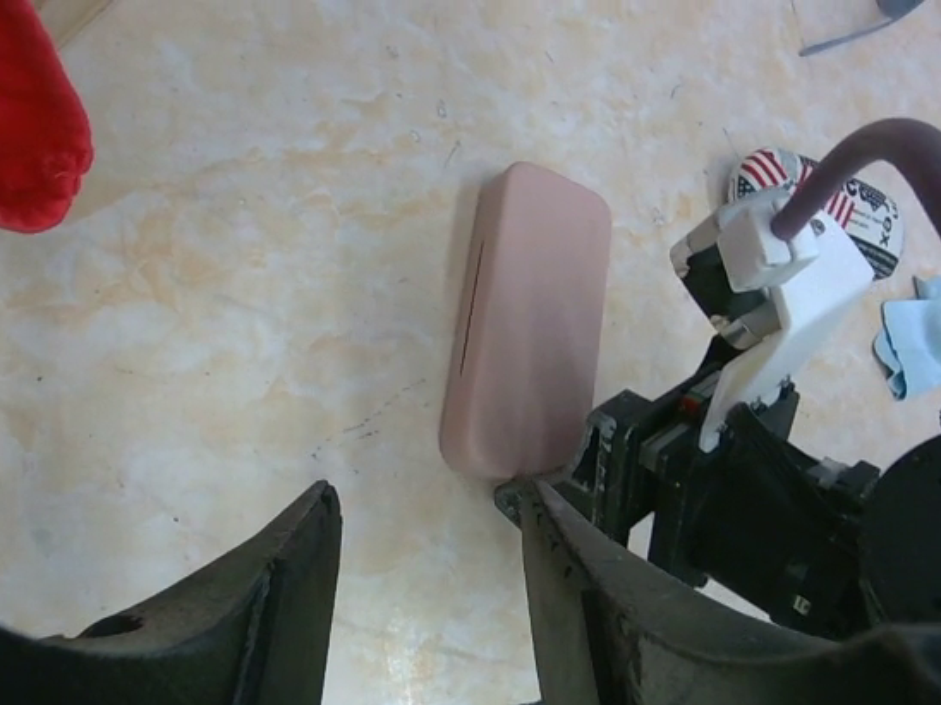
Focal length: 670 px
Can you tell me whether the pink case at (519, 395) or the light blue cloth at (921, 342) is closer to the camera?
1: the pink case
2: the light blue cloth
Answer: 1: the pink case
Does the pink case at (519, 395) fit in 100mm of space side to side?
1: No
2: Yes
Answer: 2: Yes
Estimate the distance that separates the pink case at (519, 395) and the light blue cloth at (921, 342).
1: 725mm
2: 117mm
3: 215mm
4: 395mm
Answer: 4: 395mm
